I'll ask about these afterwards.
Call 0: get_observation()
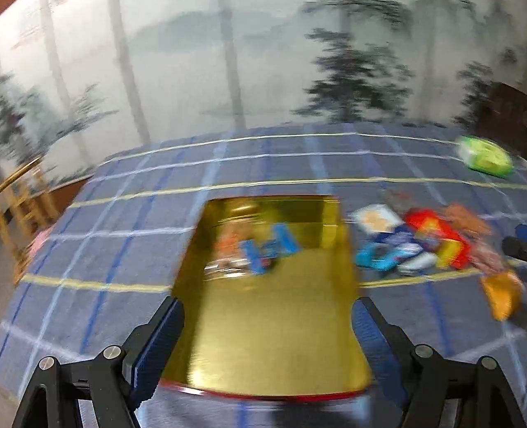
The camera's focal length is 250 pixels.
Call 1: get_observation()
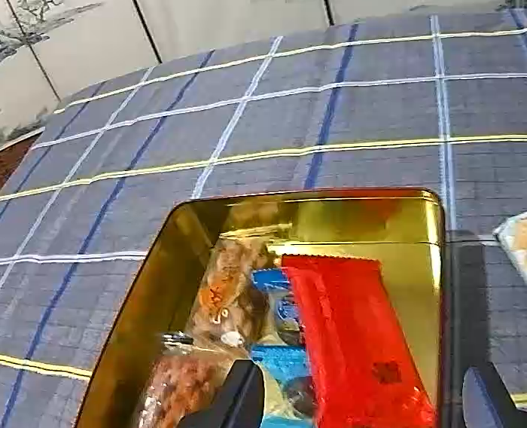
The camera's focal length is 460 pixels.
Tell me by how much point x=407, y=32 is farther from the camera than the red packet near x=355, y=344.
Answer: 32.1 cm
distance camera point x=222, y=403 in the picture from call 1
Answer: 9.4 cm
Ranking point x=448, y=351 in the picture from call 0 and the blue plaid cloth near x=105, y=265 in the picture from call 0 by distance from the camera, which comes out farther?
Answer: the blue plaid cloth near x=105, y=265 in the picture from call 0
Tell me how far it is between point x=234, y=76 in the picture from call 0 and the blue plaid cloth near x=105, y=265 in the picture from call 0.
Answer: 107.7 cm
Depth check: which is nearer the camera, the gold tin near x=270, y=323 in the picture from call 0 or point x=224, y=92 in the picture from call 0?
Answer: the gold tin near x=270, y=323 in the picture from call 0
